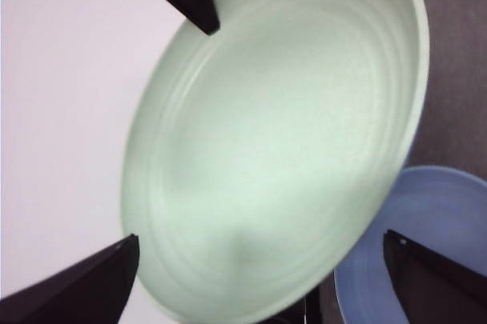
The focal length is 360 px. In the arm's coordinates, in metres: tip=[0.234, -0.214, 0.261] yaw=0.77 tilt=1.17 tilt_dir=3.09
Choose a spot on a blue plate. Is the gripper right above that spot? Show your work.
Blue plate: pixel (449, 210)
Where the gripper would land: (319, 250)
Error right in the picture ≈ -0.067 m (measured parallel to the ground, though from here the point appears right of the landing spot)
Error up in the picture ≈ 0.062 m
Picture right, in the arm's axes = (cos(yaw), sin(yaw)) = (cos(0.77), sin(0.77)) = (0.718, 0.696)
Picture up, in the arm's axes = (-sin(yaw), cos(yaw)) = (-0.696, 0.718)
Move = error right × picture right + error up × picture up = -0.067 × (0.718, 0.696) + 0.062 × (-0.696, 0.718) = (-0.091, -0.002) m
New position = tip + move = (0.234, -0.214) + (-0.091, -0.002) = (0.143, -0.216) m
Length of the move = √((-0.091)² + (-0.002)²) = 0.091 m
Lined up (within 0.02 m)? 0.091 ≥ 0.02, so no
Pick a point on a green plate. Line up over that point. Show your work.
Green plate: pixel (276, 122)
Where the gripper would land: (319, 250)
Error right in the picture ≈ -0.039 m
Error up in the picture ≈ 0.079 m
Picture right, in the arm's axes = (cos(yaw), sin(yaw)) = (cos(0.77), sin(0.77)) = (0.718, 0.696)
Picture up, in the arm's axes = (-sin(yaw), cos(yaw)) = (-0.696, 0.718)
Move = error right × picture right + error up × picture up = -0.039 × (0.718, 0.696) + 0.079 × (-0.696, 0.718) = (-0.083, 0.030) m
New position = tip + move = (0.234, -0.214) + (-0.083, 0.030) = (0.151, -0.184) m
Length of the move = √((-0.083)² + 0.030²) = 0.088 m
Lined up before moving (within 0.02 m)? 0.088 ≥ 0.02, so no
